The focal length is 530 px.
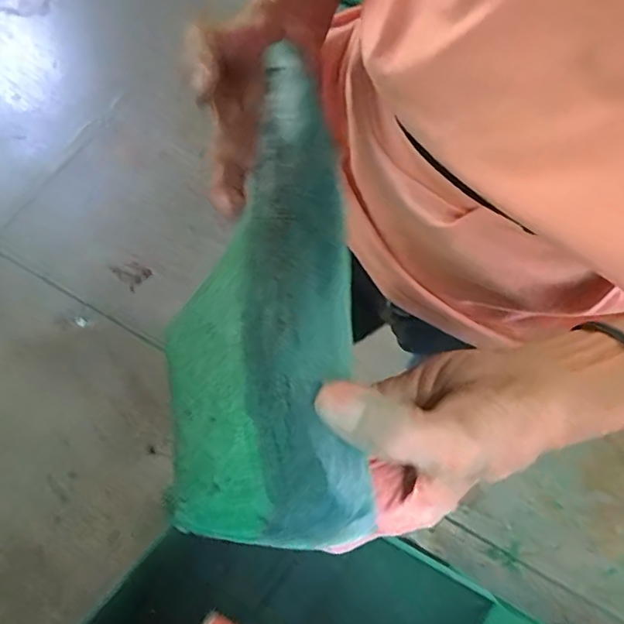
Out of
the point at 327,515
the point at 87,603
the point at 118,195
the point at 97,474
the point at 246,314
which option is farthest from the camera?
the point at 118,195

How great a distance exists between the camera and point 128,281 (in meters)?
1.330

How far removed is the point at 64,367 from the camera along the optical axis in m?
1.263

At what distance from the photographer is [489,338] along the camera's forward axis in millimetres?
414

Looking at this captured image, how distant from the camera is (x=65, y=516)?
1.138 metres

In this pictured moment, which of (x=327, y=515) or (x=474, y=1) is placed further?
(x=474, y=1)

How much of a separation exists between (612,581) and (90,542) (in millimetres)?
1112

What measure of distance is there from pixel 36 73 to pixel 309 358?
5.910 ft

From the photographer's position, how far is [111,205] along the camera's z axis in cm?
145.5

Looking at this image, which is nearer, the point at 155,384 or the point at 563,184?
the point at 563,184

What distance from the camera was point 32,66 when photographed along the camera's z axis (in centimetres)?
162.9

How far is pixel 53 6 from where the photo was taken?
1756mm

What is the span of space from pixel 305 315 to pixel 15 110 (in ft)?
5.478

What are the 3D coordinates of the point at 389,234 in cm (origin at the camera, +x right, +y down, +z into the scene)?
(5.8, -5.8, 40.0)

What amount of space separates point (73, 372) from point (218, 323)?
1147 millimetres

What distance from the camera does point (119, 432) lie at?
124.1 centimetres

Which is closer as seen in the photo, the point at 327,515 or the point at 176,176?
the point at 327,515

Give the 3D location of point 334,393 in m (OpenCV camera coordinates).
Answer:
(0.009, 0.033, 0.214)

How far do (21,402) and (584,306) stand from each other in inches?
48.61

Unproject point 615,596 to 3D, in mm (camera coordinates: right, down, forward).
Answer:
(636, 595, 1103)

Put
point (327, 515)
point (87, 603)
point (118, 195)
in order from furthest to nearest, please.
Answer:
point (118, 195)
point (87, 603)
point (327, 515)

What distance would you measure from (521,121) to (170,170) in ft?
4.615

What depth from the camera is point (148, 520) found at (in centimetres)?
112.8
